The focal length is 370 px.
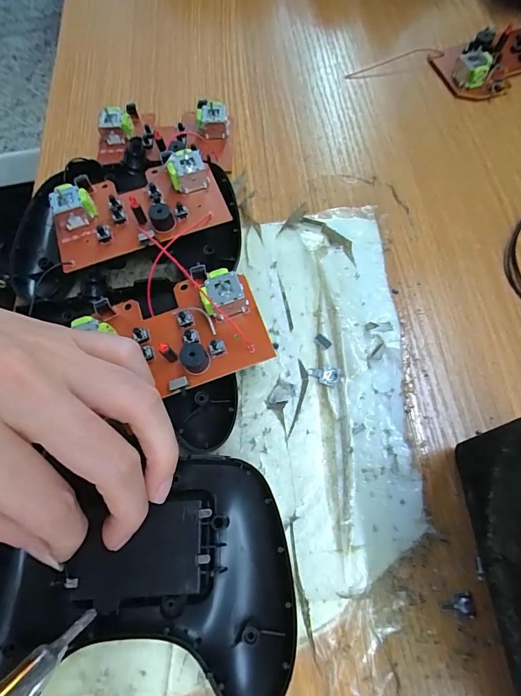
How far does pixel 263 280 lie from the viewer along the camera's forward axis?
0.21m

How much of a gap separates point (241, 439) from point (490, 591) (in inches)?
4.86

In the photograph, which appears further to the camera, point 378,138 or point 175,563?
point 378,138

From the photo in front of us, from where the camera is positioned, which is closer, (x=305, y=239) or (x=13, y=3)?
(x=305, y=239)

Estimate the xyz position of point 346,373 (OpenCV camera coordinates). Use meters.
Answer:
(0.044, 0.013, 0.185)

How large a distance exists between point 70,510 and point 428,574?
14.4 cm

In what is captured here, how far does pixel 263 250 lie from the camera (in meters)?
0.22

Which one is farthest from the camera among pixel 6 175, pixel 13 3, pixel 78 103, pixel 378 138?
pixel 13 3

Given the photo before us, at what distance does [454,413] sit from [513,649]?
0.310 ft

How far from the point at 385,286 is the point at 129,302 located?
0.447 ft

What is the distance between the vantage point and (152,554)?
0.15 meters

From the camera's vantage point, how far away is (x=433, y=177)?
9.14 inches

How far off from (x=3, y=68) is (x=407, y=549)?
2.04 meters

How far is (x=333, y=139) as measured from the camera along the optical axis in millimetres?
254

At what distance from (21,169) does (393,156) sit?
0.77 metres

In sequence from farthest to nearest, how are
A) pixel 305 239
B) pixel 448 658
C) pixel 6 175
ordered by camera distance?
pixel 6 175 → pixel 305 239 → pixel 448 658

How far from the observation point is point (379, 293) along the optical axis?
0.20 meters

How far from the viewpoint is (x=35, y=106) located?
1.44m

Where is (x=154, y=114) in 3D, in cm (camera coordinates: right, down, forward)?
(-7.3, -16.2, 26.9)

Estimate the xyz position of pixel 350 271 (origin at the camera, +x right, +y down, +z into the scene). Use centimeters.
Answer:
(5.1, -4.3, 20.9)

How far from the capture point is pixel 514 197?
223 mm

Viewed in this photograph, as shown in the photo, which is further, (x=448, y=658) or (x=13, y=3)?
(x=13, y=3)

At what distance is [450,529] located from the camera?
15.5 centimetres
